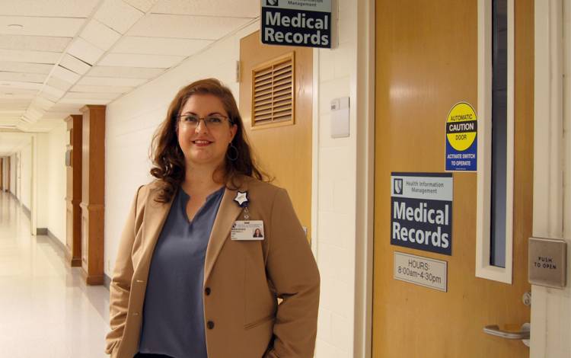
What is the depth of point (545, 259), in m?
1.695
